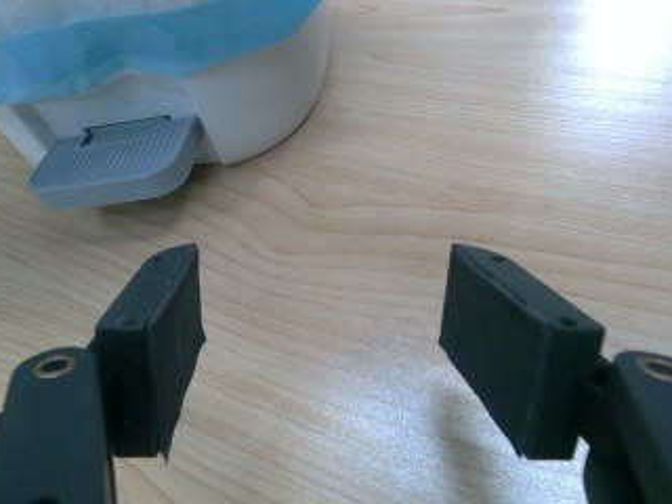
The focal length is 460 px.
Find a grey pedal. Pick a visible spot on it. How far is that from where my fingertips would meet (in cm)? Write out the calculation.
Where the fingertips would meet: at (318, 286), depth ~ 11.2 cm
Grey pedal: at (116, 160), depth ~ 17.6 cm
Ahead = object depth - fingertip depth = 17.6 - 11.2 = 6.4 cm
Right of the fingertips ~ -7.3 cm
Down from the fingertips ~ -4.4 cm
Total distance = sqrt(ahead**2 + right**2 + down**2) = sqrt(6.4**2 + (-7.3)**2 + (-4.4)**2) = 10.7 cm
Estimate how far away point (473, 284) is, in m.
0.089
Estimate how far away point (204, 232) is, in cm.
18.5
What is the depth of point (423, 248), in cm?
15.6
